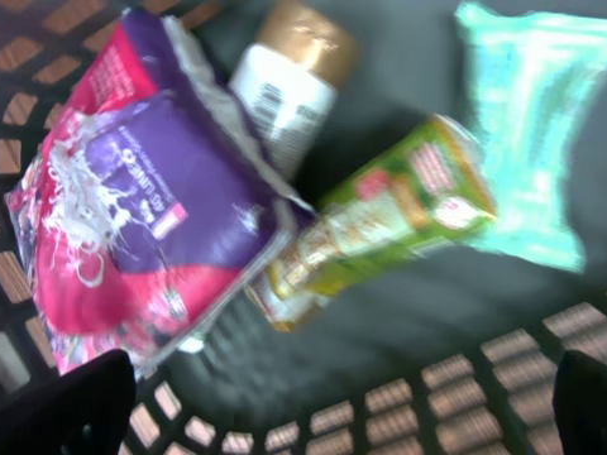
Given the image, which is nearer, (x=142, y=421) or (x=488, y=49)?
(x=488, y=49)

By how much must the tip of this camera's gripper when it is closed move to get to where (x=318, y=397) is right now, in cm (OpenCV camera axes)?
(0.3, 7.4, 16.5)

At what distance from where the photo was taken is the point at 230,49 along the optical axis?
0.239m

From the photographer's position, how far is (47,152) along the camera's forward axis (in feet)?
0.653

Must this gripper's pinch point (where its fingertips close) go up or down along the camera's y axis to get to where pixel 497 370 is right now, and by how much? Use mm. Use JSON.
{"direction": "down", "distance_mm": 40}

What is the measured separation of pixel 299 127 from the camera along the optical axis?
198mm

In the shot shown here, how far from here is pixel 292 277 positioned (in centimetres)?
19.9

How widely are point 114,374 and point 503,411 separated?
167 millimetres

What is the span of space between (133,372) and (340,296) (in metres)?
0.166

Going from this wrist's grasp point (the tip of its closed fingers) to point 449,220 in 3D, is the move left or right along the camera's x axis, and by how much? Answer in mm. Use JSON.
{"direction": "right", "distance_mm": 56}

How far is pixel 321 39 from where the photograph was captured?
0.189 metres

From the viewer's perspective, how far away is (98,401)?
0.283 feet

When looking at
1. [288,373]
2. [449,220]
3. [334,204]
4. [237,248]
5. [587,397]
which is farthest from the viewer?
[288,373]

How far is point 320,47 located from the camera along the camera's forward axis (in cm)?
19.0

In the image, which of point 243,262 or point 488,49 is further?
point 488,49

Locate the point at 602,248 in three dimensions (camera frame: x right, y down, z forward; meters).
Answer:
(0.169, 0.012, 0.218)

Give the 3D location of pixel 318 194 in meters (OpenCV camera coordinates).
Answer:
(0.009, -0.020, 0.248)

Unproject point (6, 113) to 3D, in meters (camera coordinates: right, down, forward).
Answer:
(-0.147, -0.057, 0.215)

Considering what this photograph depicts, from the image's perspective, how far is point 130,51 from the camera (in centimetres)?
17.8

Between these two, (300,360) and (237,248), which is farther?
(300,360)

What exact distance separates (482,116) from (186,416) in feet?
0.809

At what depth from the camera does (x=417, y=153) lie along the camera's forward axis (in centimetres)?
17.6

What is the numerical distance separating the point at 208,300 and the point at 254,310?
0.110 m

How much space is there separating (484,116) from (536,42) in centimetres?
4.0

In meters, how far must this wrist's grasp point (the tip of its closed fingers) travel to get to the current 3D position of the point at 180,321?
0.087

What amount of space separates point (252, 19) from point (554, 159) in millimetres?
179

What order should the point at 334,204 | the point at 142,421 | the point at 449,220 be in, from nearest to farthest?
the point at 449,220, the point at 334,204, the point at 142,421
